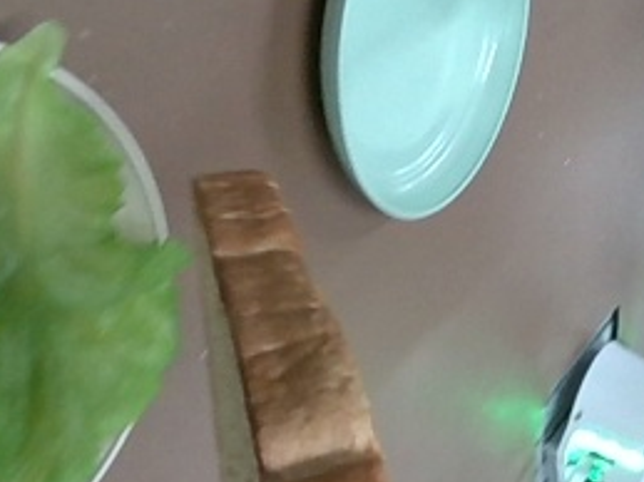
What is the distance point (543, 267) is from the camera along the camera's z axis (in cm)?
82.3

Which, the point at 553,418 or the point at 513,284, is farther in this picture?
the point at 553,418

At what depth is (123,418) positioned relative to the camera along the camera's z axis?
0.377m

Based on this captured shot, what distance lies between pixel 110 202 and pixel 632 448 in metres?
0.731

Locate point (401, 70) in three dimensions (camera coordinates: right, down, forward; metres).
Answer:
(0.045, -0.094, 0.548)

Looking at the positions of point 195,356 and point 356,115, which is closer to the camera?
point 195,356

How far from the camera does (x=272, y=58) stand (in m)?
0.464

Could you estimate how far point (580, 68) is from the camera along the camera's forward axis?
0.777 meters

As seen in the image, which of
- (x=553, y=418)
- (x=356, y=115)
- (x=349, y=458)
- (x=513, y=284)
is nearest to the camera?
(x=349, y=458)

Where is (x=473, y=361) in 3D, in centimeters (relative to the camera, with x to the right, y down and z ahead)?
(12.0, 9.5, 75.1)

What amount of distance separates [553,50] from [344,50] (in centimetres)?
30.9

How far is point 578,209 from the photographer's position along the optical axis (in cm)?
85.7

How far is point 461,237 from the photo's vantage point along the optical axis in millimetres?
677

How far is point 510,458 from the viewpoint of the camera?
0.883 m

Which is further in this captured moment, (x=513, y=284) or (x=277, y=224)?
(x=513, y=284)

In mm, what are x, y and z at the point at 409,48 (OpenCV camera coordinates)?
(50, -107, 550)

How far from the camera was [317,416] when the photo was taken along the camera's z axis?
0.420 ft

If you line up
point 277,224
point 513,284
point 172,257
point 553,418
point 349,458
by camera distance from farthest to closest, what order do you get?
point 553,418 > point 513,284 > point 172,257 > point 277,224 > point 349,458

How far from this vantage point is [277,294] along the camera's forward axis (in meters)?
0.156

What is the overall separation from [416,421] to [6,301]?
0.417 meters

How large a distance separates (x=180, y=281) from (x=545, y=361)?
1.750 feet

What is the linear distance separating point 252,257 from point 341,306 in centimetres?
40.4

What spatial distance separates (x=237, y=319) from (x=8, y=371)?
205 millimetres
